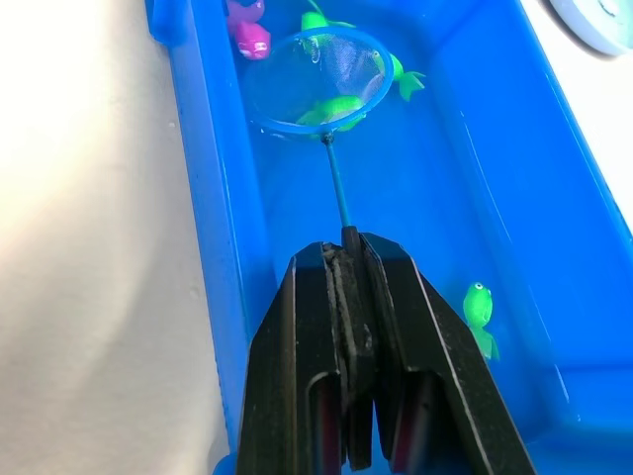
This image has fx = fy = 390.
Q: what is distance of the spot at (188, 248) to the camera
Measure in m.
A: 0.170
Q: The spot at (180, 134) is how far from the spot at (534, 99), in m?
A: 0.190
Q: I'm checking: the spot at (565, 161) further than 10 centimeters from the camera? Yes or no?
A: Yes
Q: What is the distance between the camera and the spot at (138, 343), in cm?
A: 15.1
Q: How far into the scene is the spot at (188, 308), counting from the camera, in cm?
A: 16.2
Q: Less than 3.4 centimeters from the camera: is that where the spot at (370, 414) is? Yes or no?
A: No
